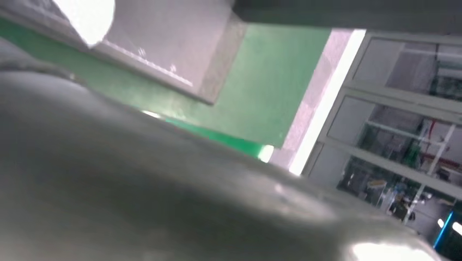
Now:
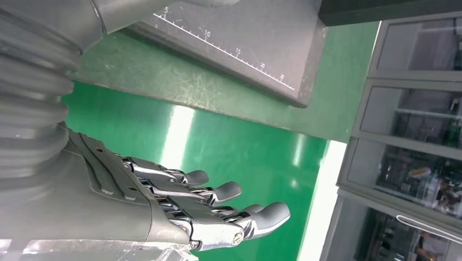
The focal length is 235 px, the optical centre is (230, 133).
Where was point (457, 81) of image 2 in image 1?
[426, 104]
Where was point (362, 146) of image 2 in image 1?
[329, 152]
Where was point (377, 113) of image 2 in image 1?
[349, 122]
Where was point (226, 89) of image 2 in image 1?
[103, 72]
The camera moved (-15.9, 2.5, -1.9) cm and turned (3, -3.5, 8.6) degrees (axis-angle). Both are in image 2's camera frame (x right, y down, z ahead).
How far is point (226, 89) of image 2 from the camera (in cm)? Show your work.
Same point in image 1: (103, 72)
Lens distortion: small
Corrected for the turn = (103, 72) rotated by (-3, 3.5, -8.6) degrees = (116, 104)
Parallax in x = 116 − 226 = -110 px
Pixels from centre = 116 − 230 = -114 px
Depth = (focal length × move right − pixels from centre × move ahead) ÷ parallax = (235 × (-15.9) − (-114) × (-1.9)) ÷ (-110) = (-3736.5 − 216.6) ÷ (-110) = -3953.1 ÷ (-110) = 35.9 cm
